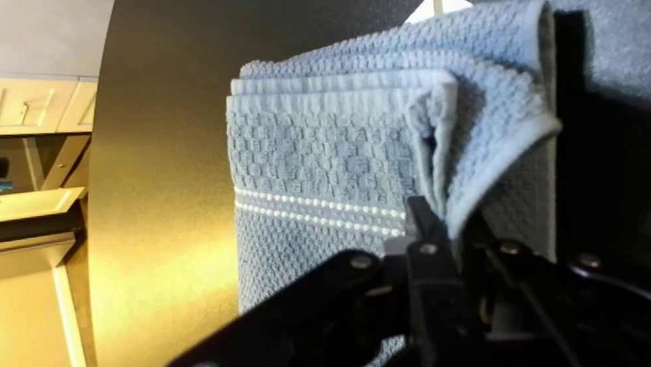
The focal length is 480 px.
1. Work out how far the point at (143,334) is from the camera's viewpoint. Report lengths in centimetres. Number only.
56.5
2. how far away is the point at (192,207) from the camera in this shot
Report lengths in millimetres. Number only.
432
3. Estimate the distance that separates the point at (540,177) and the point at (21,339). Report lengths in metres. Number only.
4.209
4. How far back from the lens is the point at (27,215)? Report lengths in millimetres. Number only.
3363
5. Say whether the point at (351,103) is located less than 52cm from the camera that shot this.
yep
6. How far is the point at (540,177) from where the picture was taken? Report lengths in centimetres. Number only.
16.9
